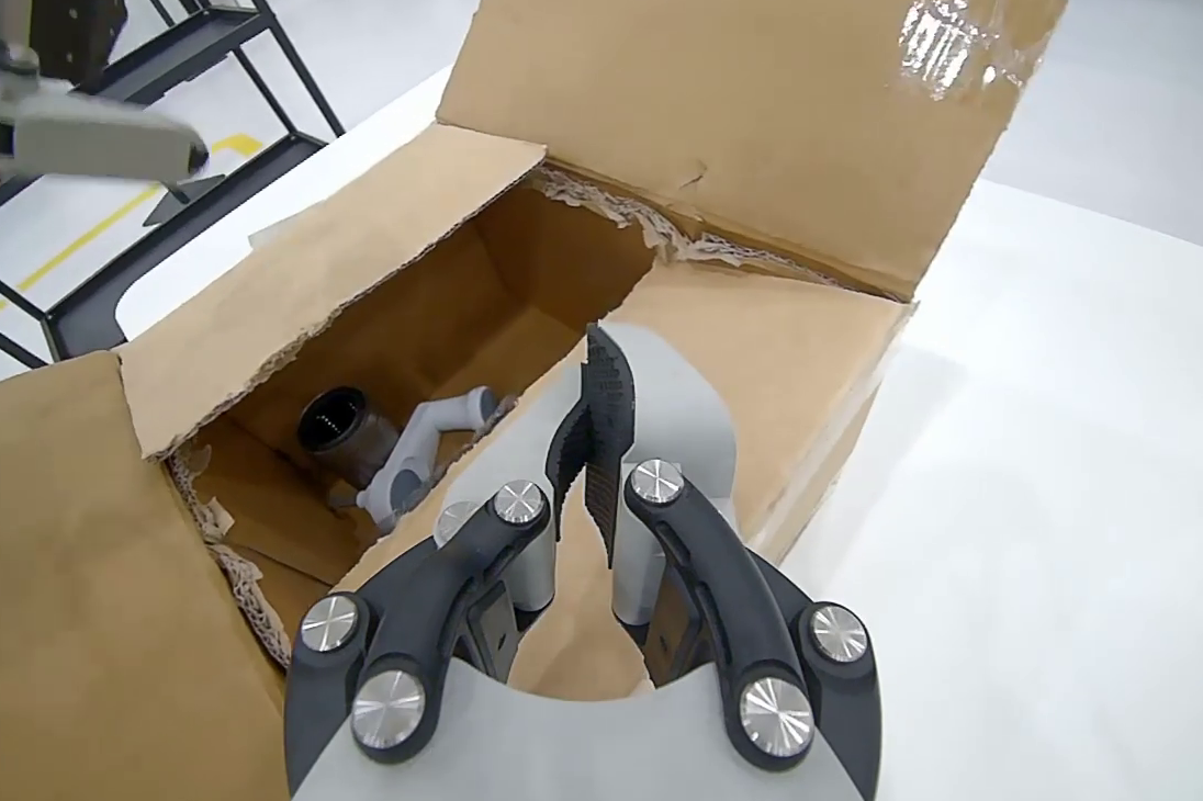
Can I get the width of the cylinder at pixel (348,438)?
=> 0.059 m
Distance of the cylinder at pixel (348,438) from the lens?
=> 0.317 m
